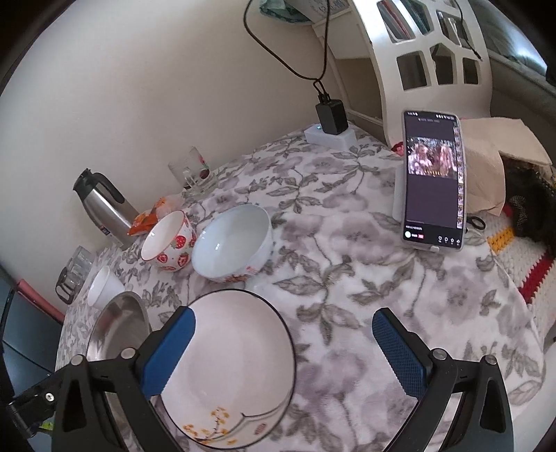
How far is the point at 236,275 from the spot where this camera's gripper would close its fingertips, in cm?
10.6

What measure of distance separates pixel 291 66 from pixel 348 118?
0.693 ft

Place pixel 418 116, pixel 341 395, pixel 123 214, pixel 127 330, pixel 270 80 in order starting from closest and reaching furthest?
pixel 341 395 < pixel 418 116 < pixel 127 330 < pixel 270 80 < pixel 123 214

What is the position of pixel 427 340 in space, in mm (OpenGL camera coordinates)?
(132, -86, -146)

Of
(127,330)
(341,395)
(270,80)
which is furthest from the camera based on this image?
(270,80)

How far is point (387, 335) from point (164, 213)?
1.763 ft

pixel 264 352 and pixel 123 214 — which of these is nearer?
pixel 264 352

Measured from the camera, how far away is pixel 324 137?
1.289 feet

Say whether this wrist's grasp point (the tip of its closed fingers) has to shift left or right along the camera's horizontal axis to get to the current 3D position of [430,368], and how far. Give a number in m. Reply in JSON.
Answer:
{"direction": "right", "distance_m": 0.053}

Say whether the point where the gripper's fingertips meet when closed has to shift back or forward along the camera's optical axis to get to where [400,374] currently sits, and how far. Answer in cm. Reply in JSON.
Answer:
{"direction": "back", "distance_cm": 6.1}

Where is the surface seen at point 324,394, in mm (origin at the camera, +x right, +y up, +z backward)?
(38, -134, -156)

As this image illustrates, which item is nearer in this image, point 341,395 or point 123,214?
point 341,395

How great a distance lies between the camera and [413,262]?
195mm

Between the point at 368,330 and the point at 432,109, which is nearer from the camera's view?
the point at 368,330

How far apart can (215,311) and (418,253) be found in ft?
0.799

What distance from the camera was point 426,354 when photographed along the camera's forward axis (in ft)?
0.199

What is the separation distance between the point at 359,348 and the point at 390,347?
0.102 meters

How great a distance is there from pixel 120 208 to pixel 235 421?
602 mm

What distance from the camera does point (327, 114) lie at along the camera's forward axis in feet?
1.117

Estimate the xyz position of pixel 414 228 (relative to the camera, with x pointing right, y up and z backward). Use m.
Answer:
(0.141, 0.018, -0.195)

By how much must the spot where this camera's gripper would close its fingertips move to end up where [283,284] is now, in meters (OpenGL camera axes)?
(0.001, -0.010, -0.118)

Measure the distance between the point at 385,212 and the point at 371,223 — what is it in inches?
1.04

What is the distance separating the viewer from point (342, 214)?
0.905 ft

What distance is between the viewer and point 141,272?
405 millimetres

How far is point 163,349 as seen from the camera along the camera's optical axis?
0.072m

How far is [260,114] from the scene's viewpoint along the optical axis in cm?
50.9

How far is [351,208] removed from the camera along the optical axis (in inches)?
10.91
